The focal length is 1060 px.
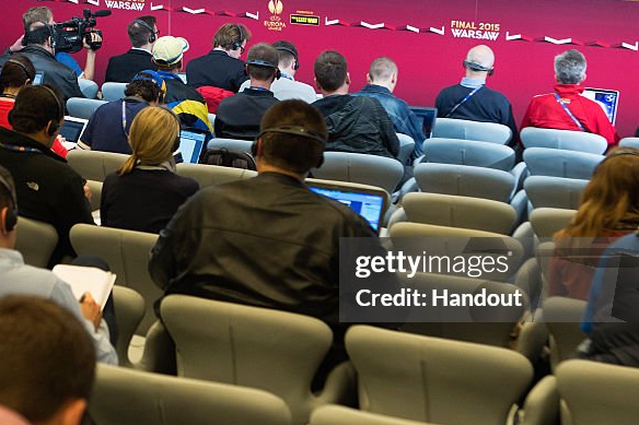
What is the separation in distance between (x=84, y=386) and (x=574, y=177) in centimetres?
401

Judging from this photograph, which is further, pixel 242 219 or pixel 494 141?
pixel 494 141

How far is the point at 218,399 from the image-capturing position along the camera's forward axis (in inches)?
89.2

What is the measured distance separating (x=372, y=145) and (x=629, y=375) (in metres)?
2.94

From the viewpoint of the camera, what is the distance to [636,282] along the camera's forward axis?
9.85ft

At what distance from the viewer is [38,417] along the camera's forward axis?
148cm

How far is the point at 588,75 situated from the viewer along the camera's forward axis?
7882mm

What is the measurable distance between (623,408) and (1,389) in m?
1.65

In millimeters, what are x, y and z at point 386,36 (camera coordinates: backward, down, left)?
(-8168, -1360, -519)

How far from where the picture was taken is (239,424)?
229 centimetres

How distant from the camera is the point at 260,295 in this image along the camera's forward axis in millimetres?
2969

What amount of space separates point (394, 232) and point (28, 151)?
4.43 ft

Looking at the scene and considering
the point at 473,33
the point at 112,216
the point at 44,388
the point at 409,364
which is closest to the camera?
the point at 44,388

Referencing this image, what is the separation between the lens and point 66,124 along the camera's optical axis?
5491 millimetres

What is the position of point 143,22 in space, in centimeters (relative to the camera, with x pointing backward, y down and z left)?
(-703, -129, 118)

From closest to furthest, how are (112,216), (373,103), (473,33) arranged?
(112,216) → (373,103) → (473,33)

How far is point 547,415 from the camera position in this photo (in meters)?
2.93

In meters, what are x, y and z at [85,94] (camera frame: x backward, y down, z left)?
(-6.72, -0.76, 1.51)

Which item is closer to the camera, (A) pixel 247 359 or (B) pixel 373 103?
(A) pixel 247 359

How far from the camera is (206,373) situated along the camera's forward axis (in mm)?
2938

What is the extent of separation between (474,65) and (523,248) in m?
2.76

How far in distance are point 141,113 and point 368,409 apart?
141 centimetres

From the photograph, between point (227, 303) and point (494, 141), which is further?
point (494, 141)
